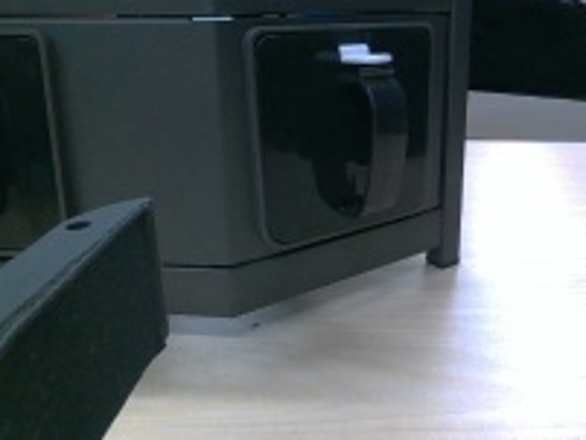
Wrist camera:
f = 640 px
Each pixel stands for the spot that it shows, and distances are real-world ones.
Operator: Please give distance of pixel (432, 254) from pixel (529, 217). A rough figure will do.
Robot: 10 centimeters
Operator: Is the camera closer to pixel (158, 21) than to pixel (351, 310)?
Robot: yes
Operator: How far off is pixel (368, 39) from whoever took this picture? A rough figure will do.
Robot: 22 centimeters
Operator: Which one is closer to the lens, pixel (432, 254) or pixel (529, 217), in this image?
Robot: pixel (432, 254)
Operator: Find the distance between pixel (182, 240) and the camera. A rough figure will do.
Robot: 22 centimeters
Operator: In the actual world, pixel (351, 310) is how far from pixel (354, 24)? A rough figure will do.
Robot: 11 centimeters
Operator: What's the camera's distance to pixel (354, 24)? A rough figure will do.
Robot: 22 centimeters
